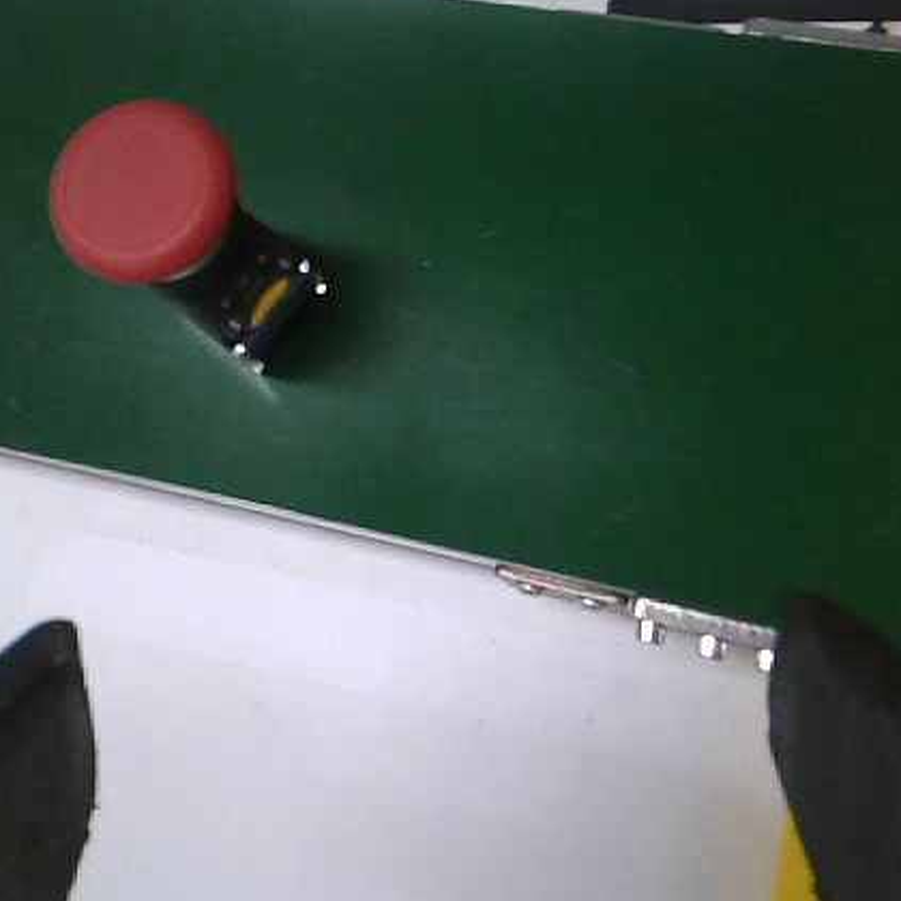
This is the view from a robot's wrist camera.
Query: How far is it, along the gripper's heading, from the fingertips to the red button? Measure in mm. Format: JSON
Result: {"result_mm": 122}
Query: Which way should the end effector shift to line up with the red button, left or right? Format: JSON
Result: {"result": "left"}
